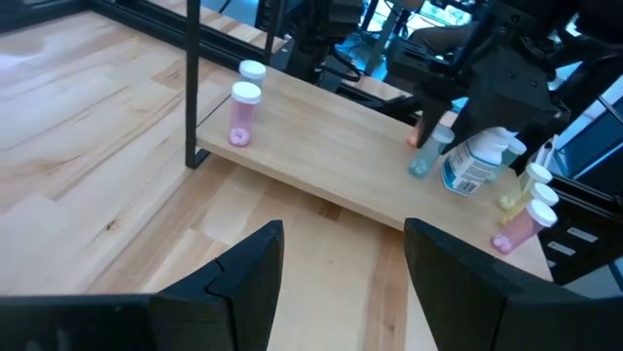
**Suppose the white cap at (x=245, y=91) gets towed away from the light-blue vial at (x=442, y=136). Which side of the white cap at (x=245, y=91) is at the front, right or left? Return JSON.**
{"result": "left"}

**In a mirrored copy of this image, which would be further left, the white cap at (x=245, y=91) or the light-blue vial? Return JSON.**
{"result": "the light-blue vial"}

